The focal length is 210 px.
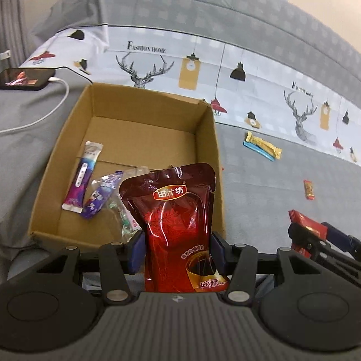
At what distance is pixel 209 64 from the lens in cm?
61.1

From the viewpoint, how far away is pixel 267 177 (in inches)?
21.43

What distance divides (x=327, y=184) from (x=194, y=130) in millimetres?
513

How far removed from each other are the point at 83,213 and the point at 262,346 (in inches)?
14.12

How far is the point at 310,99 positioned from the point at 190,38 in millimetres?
531

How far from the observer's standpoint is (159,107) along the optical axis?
455 mm

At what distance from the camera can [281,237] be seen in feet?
1.471

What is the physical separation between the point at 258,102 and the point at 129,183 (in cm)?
67.6

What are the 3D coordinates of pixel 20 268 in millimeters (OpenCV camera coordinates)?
(-268, 145, 243)

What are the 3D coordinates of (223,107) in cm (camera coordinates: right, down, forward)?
(14.3, -24.6, 65.3)

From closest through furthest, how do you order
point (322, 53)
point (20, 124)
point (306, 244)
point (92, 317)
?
1. point (92, 317)
2. point (306, 244)
3. point (20, 124)
4. point (322, 53)

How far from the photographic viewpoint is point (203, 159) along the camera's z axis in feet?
1.425

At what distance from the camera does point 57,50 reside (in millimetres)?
387

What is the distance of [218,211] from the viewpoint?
1.049 ft

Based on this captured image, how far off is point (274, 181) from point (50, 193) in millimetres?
541

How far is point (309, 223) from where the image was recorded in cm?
20.5

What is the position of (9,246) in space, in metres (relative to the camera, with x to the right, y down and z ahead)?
(-0.261, 0.099, 0.222)

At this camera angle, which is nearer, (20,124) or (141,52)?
(20,124)

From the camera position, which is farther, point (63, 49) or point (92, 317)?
point (63, 49)

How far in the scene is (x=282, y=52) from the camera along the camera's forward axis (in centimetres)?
58.4

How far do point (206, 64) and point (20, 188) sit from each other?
2.083 feet

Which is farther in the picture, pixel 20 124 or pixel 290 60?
pixel 290 60

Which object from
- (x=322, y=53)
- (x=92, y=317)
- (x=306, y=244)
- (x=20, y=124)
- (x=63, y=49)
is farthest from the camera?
(x=322, y=53)
